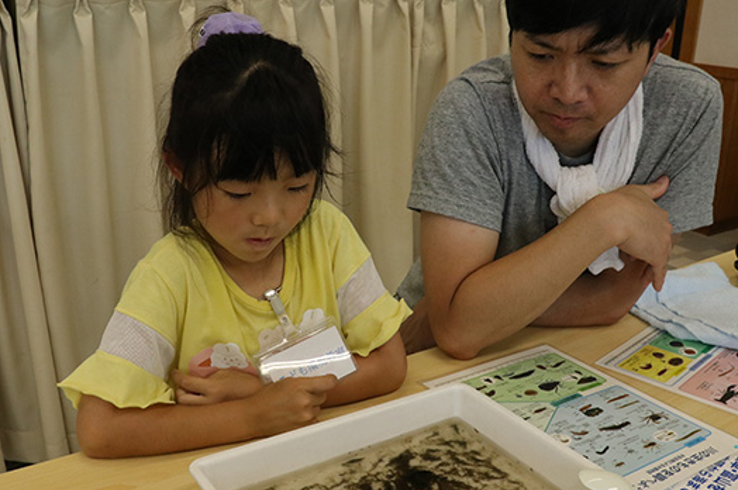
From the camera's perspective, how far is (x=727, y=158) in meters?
4.41

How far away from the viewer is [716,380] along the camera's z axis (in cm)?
108

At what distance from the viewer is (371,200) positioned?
2.47 metres

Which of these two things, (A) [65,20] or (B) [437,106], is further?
(A) [65,20]

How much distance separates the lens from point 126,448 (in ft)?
2.74

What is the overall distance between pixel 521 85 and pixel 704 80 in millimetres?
412

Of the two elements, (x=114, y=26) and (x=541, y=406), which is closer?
(x=541, y=406)

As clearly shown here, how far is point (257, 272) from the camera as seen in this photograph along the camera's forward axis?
1069 mm

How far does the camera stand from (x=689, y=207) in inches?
50.1

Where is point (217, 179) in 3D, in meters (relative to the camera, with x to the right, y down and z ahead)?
(-0.19, -0.08, 0.89)

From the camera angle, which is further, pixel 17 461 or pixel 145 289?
pixel 17 461

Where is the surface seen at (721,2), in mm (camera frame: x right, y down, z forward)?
(2013, -1387, 4178)

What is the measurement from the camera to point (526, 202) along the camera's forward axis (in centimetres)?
129

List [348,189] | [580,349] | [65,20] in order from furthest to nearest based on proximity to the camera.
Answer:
[348,189], [65,20], [580,349]

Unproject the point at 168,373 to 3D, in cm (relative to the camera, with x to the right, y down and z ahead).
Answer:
(-29, 18, 100)

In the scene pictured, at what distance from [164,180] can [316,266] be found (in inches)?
10.7

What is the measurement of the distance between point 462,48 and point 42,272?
1614 mm

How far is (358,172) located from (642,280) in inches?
52.4

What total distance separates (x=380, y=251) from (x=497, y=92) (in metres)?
1.34

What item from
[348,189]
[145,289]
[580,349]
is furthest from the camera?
[348,189]

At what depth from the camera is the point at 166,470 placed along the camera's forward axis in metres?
0.82

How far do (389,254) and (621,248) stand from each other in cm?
144

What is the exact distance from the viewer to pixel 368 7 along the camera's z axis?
227cm
